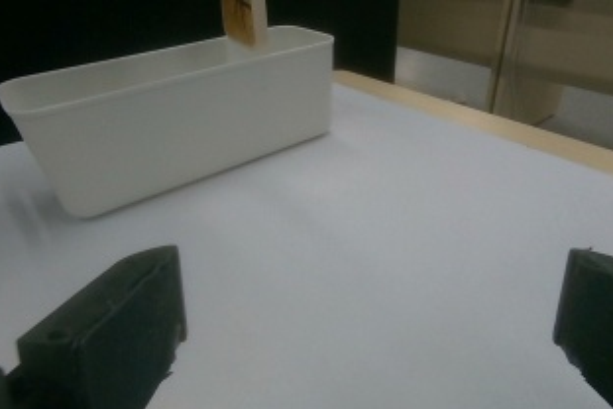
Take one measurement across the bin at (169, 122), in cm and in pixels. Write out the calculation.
Actual span ≈ 26.1 cm
Edge pixels: (33, 154), (332, 45)
Span in the image = √((332 - 33)² + (154 - 45)²) = 318 px
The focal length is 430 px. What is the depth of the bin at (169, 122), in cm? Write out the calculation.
Depth = focal length × actual span / span in the image = 430 × 26.1 / 318 = 35.3 cm
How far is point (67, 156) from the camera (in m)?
0.31
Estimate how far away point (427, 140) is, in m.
0.43
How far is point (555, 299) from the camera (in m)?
0.25
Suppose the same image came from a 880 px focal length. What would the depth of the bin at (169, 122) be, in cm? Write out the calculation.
Depth = focal length × actual span / span in the image = 880 × 26.1 / 318 = 72.2 cm
